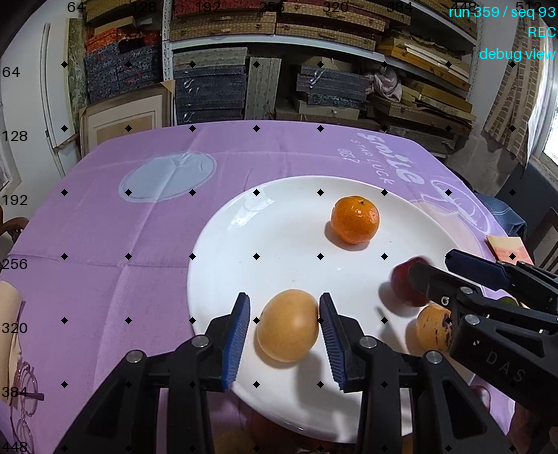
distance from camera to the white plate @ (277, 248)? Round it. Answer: ~0.21m
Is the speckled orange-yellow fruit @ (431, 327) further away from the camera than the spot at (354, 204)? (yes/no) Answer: no
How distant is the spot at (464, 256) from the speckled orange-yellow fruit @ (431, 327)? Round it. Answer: ~0.06m
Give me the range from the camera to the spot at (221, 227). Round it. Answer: ~0.18m
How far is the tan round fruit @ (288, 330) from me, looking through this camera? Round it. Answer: ~0.11m
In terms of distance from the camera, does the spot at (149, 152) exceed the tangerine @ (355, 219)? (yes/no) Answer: yes
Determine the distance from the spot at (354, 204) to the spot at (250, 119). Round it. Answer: ~1.18m
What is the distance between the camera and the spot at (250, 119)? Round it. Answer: ~1.18m
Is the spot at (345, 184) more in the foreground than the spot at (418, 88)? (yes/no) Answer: yes
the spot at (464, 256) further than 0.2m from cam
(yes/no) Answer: no
